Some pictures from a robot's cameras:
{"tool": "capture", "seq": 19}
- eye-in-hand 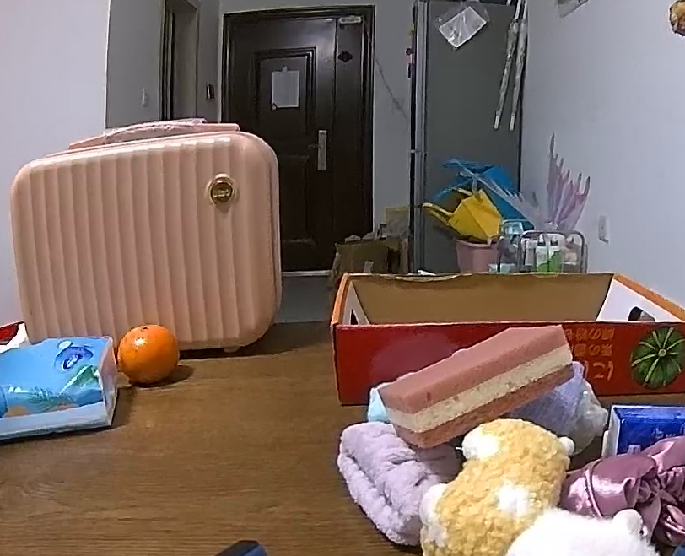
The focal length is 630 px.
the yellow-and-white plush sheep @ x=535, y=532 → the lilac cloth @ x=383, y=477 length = 10.1 centimetres.
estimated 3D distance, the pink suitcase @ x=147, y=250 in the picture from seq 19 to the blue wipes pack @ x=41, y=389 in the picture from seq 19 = 21.0 centimetres.
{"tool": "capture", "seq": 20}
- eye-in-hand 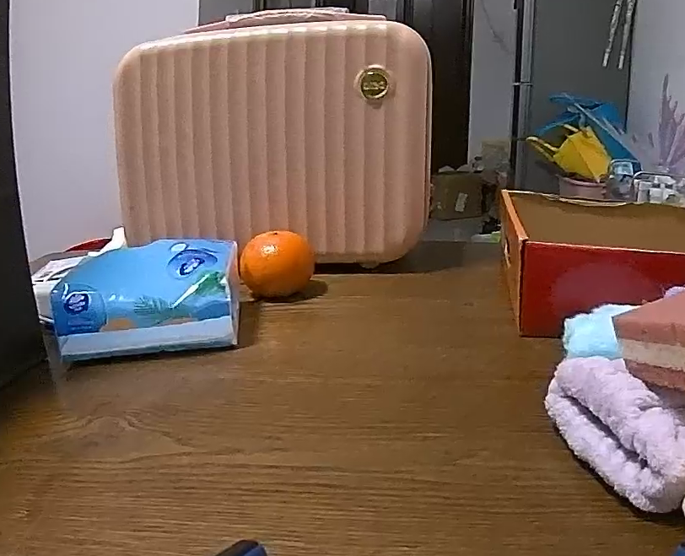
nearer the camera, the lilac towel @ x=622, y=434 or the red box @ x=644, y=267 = The lilac towel.
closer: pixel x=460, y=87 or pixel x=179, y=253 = Pixel x=179, y=253.
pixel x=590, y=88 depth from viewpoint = 286.8 centimetres.
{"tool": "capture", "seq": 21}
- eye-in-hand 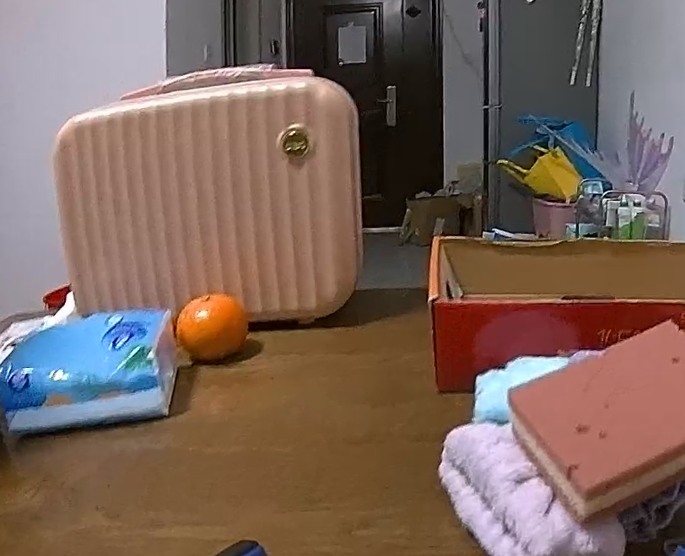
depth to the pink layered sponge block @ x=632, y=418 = 24.7 centimetres.
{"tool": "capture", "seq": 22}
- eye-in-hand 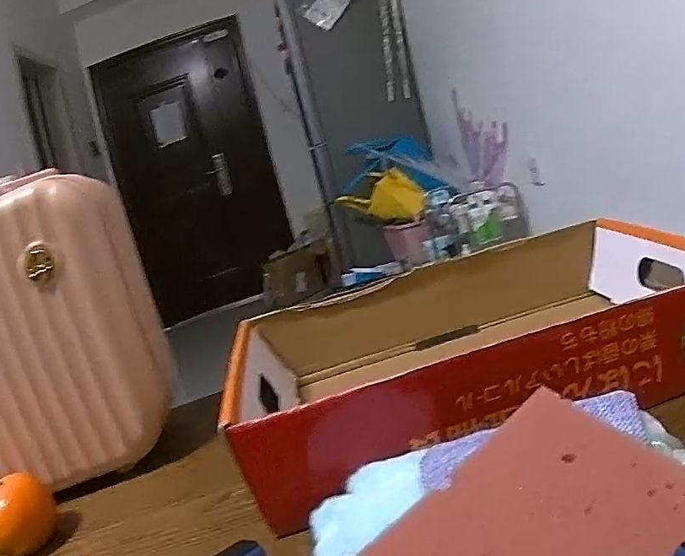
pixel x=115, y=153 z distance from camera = 453.4 centimetres.
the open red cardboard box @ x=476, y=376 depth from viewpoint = 31.4 centimetres.
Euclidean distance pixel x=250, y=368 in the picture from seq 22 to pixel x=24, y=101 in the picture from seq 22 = 339.0 centimetres.
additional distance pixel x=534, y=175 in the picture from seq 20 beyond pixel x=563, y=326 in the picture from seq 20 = 260.8 centimetres.
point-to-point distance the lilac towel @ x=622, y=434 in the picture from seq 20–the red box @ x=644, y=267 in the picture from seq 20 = 19.6 centimetres.
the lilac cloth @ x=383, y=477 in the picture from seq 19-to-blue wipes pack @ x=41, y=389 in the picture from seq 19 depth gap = 15.3 centimetres.
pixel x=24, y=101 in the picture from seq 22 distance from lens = 313.0 centimetres.
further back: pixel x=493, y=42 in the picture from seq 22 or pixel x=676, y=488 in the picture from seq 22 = Pixel x=493, y=42 in the picture from seq 22.
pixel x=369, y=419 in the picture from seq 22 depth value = 31.3 centimetres.
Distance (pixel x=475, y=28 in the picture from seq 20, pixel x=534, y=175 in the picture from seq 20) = 201.9 centimetres.
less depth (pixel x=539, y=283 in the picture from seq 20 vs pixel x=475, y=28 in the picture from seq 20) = Pixel x=539, y=283 in the picture from seq 20.
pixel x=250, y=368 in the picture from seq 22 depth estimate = 43.3 centimetres.
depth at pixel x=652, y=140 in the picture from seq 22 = 120.5 centimetres.
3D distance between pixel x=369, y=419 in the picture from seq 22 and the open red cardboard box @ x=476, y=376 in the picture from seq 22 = 5.8 centimetres.
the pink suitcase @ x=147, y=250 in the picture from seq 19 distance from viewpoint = 65.4 centimetres.
